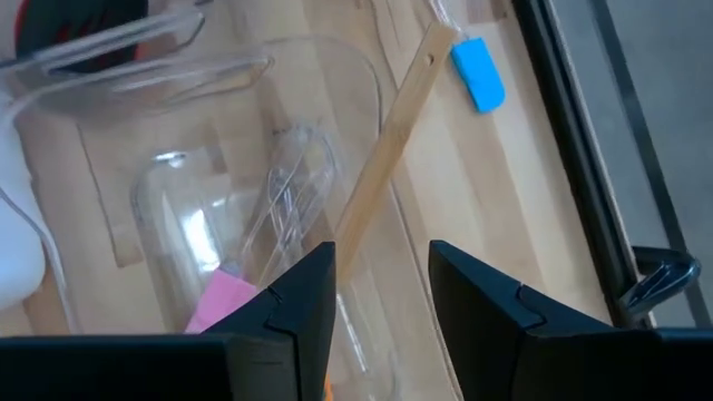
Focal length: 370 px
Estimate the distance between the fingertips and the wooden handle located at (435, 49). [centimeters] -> 11.6 centimeters
